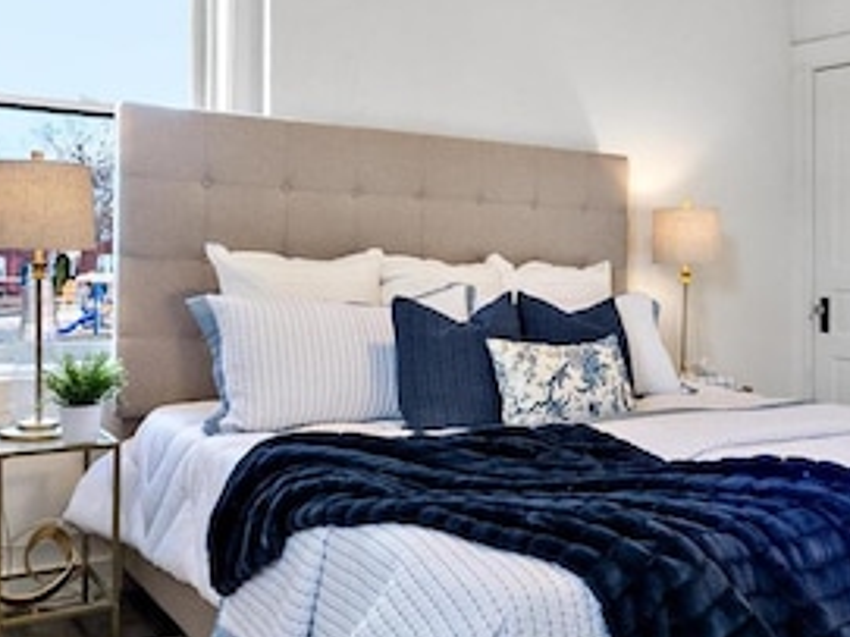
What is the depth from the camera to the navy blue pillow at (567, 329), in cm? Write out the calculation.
Edge pixels: (520, 330), (626, 337)
Actual size parallel to the image plane ≈ 34.0 cm
Apparent size = √((626 - 520)² + (337 - 330)²) = 106 px
Focal length ≈ 990 px
Distance from the camera = focal length · actual size / apparent size = 990 · 34.0 / 106 = 317.5 cm
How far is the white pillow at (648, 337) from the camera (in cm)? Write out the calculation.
Edge pixels: (635, 291), (658, 396)
Actual size parallel to the image plane ≈ 36.8 cm
Apparent size = √((658 - 635)² + (396 - 291)²) = 107 px
Distance from the camera = focal length · actual size / apparent size = 990 · 36.8 / 107 = 340.5 cm
